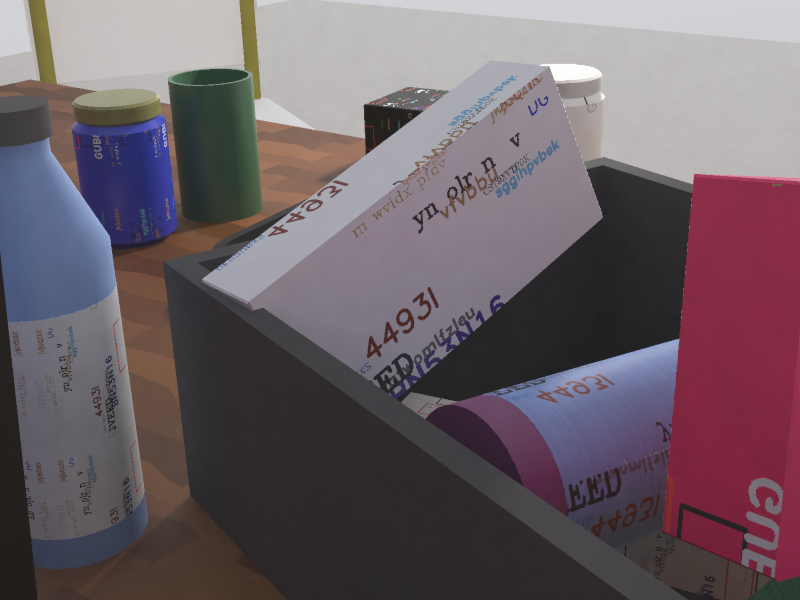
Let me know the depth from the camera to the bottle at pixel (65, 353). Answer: 45.1 centimetres
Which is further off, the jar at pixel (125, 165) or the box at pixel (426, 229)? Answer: The jar
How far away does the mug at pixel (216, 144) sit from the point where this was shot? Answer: 88.1 centimetres
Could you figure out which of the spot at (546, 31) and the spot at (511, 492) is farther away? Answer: The spot at (546, 31)
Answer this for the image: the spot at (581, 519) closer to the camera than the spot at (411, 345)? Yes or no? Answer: Yes
